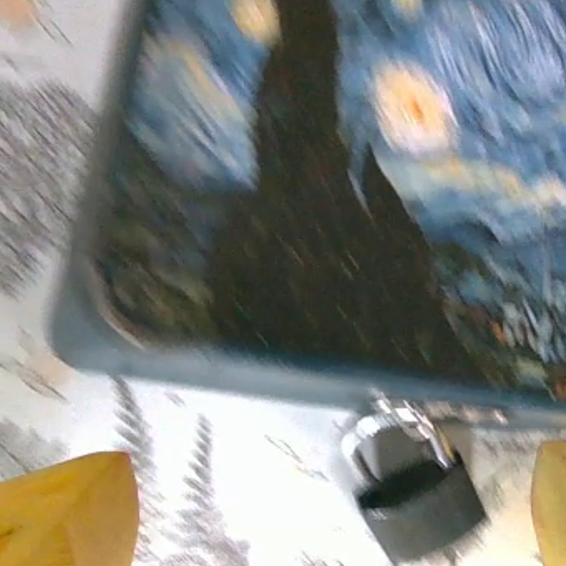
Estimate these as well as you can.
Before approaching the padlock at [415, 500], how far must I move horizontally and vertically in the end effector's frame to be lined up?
Right: 0.024 metres and down: 0.070 metres.
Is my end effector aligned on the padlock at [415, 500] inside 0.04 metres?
Nope.
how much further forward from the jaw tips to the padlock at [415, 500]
0.060 metres.
